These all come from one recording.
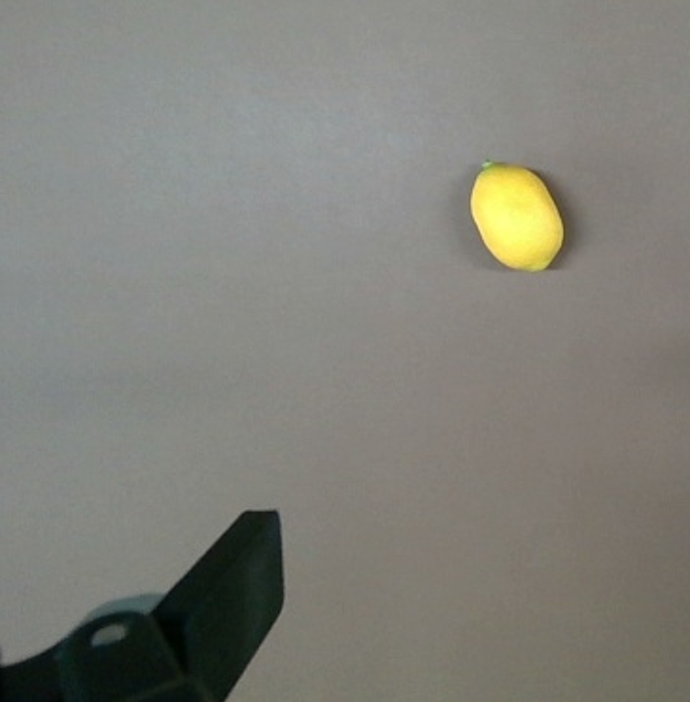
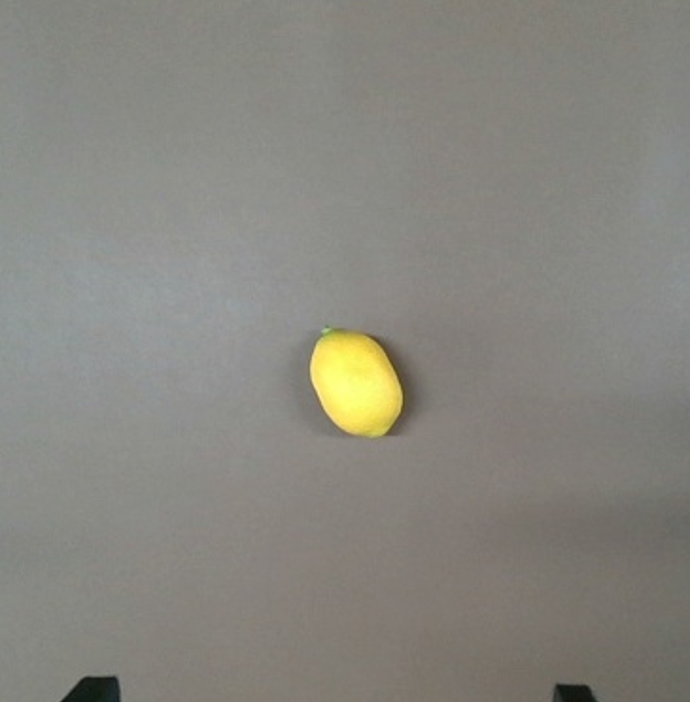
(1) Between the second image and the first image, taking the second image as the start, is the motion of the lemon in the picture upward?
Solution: yes
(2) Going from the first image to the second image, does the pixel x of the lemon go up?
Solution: no
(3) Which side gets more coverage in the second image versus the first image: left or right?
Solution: right
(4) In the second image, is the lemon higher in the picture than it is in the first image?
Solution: no
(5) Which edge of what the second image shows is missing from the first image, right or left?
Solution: right
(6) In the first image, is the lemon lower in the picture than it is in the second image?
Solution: no
